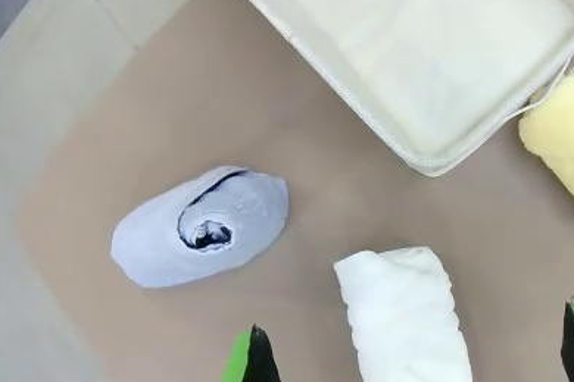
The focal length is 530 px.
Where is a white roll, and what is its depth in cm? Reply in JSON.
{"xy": [409, 344], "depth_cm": 41.9}
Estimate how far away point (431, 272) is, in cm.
43.0
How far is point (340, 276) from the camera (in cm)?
43.4
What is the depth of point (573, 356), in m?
0.124
